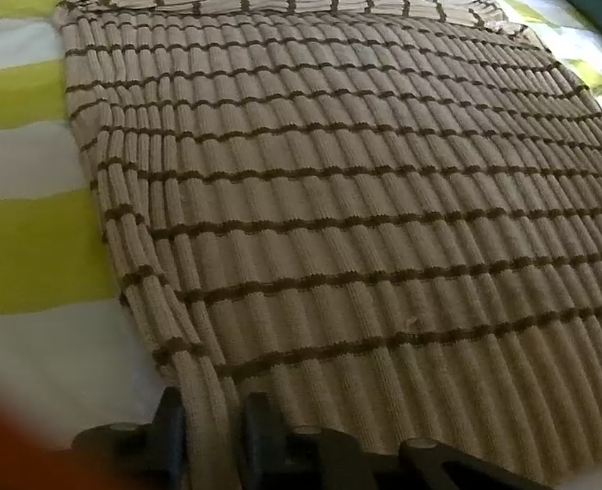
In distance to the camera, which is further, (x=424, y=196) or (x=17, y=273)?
(x=424, y=196)

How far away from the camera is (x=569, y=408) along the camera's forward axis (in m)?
0.18

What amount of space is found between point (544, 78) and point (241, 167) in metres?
0.26

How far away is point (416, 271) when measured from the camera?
20.4 cm

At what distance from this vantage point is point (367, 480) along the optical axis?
82mm

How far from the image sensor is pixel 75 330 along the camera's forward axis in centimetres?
16.3

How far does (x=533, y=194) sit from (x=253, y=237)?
0.15 metres

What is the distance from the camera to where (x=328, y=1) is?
33.6cm

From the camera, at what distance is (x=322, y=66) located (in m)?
0.28

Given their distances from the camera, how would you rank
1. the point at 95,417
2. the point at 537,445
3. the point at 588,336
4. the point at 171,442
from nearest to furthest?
the point at 171,442
the point at 95,417
the point at 537,445
the point at 588,336

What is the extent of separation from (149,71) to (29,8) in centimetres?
12.3

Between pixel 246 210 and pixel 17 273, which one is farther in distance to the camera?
pixel 246 210

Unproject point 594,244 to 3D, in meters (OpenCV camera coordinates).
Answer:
(0.151, -0.003, 0.240)

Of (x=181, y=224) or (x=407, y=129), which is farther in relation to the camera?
(x=407, y=129)

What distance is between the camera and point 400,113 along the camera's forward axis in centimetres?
26.5

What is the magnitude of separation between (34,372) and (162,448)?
78mm

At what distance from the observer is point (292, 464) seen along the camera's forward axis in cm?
9.5

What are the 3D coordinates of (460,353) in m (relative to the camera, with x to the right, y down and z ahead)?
(0.059, 0.038, 0.186)

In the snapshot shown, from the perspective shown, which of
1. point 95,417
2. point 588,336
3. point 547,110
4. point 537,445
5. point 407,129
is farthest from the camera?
point 547,110

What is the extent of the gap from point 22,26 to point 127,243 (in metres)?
0.20

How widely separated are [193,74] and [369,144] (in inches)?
3.82

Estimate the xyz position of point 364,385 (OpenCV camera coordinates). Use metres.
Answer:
(0.022, 0.046, 0.170)

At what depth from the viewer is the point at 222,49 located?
0.914ft
